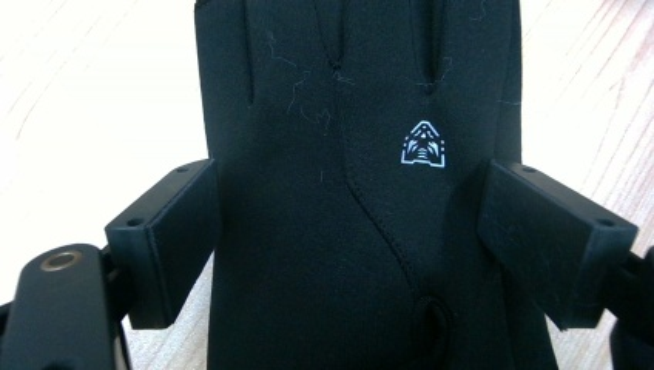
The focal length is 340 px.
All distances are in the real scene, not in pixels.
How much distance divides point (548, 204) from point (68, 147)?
0.483ft

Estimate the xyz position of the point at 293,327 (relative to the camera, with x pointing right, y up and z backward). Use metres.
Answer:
(-0.010, -0.041, -0.097)

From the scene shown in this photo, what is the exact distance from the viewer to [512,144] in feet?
0.351

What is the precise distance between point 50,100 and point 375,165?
119 millimetres

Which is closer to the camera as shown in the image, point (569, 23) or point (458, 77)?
point (458, 77)

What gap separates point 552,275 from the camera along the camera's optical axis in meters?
0.072

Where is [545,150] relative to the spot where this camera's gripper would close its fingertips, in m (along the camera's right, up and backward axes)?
(0.067, 0.014, -0.006)

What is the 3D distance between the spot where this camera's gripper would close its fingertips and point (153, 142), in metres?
0.073

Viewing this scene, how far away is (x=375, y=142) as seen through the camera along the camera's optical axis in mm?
104

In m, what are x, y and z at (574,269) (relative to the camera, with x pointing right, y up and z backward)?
(0.050, -0.017, -0.067)

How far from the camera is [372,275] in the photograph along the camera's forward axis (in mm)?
97

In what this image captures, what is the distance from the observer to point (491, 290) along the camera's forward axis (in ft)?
0.318

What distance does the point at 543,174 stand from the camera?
3.27 inches

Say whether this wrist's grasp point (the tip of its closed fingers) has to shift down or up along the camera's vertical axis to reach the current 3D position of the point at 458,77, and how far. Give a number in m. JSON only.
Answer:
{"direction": "up", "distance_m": 0.036}

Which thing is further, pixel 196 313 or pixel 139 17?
pixel 139 17

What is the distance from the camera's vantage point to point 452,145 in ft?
0.336

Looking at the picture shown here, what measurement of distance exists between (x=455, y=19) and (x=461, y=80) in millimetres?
21

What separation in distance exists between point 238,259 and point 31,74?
0.105m

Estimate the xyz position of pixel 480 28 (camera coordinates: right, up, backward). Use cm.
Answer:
(5.0, 5.1, -10.8)

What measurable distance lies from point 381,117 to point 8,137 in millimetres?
130

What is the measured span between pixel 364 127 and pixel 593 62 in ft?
0.311

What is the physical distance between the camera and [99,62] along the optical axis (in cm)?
12.3

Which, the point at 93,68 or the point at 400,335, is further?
the point at 93,68

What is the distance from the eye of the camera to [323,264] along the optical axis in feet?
0.325

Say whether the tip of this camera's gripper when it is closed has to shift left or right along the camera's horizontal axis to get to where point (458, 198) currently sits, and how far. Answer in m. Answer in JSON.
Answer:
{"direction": "right", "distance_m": 0.030}
